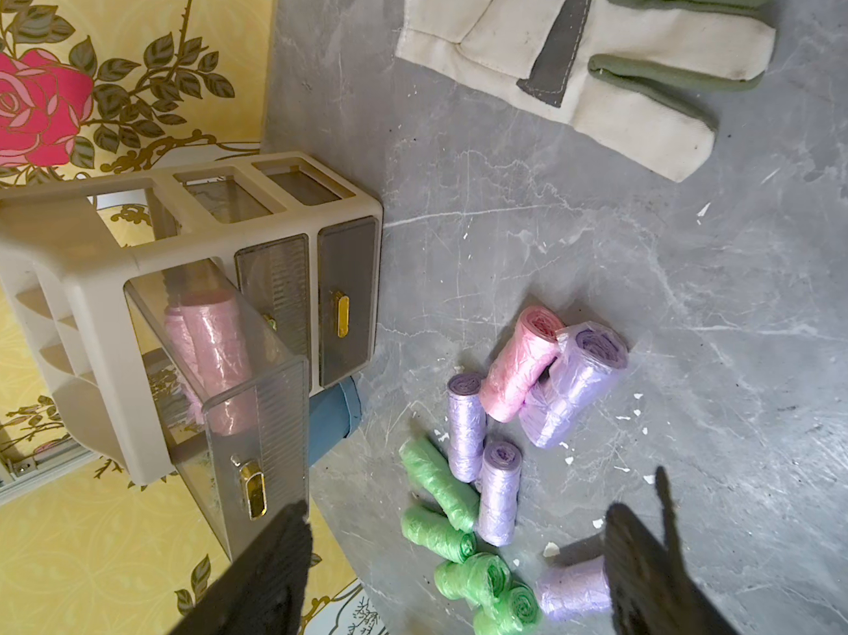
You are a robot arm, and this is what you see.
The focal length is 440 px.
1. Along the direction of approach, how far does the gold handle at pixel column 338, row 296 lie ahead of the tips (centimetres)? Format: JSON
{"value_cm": 32.8}
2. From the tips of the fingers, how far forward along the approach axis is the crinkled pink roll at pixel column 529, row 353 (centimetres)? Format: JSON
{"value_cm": 20.5}
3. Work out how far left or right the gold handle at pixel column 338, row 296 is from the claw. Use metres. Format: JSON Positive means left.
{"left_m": 0.112}
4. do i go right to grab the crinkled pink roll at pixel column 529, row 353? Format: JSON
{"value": true}
